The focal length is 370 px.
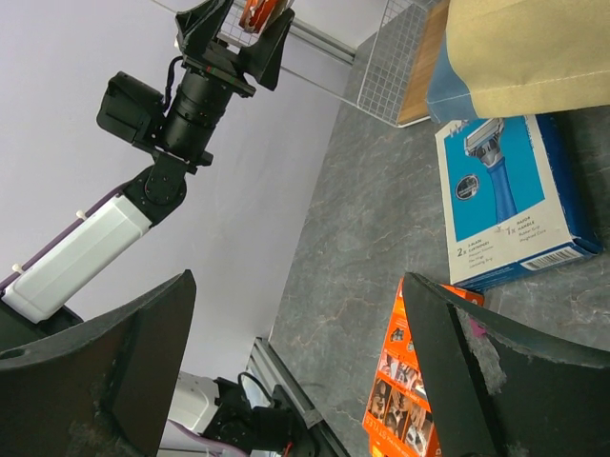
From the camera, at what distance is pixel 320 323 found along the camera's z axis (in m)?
0.63

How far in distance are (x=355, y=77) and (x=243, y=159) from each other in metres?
0.31

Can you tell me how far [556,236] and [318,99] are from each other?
28.50 inches

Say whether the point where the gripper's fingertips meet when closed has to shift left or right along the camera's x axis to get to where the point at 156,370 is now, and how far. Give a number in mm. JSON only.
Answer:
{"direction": "left", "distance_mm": 42}

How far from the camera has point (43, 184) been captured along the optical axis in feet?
2.39

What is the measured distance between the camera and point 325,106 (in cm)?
90.6

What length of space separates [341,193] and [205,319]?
434 millimetres

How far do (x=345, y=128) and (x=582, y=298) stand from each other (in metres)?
0.58

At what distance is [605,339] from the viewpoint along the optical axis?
25.1 cm

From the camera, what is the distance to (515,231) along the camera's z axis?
30.1cm

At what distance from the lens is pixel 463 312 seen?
9.9cm

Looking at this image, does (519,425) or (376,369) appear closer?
(519,425)

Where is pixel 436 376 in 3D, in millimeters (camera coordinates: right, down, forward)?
(41, 46, 115)

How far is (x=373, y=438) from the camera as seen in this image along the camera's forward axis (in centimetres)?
40.8

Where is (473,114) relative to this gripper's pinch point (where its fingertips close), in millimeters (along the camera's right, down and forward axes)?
(133, -109, 137)

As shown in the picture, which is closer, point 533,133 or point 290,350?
point 533,133

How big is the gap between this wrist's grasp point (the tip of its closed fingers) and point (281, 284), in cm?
76.5

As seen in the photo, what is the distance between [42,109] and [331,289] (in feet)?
2.14

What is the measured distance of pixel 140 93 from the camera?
0.40m

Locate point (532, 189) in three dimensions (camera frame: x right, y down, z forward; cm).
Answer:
(18.4, -3.2, 29.7)

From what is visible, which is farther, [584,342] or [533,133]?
[533,133]

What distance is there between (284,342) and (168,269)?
0.996 ft

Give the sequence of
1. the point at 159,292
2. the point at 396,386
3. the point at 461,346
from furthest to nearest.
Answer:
the point at 396,386 → the point at 159,292 → the point at 461,346

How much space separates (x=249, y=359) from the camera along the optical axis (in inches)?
35.21

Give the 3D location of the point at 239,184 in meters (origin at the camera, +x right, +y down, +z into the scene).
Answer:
(-0.146, -0.103, 0.855)

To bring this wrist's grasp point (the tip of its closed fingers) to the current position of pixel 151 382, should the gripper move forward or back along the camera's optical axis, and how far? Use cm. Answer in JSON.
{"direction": "back", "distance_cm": 4.3}

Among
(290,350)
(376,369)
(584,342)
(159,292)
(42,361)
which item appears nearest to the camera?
(42,361)
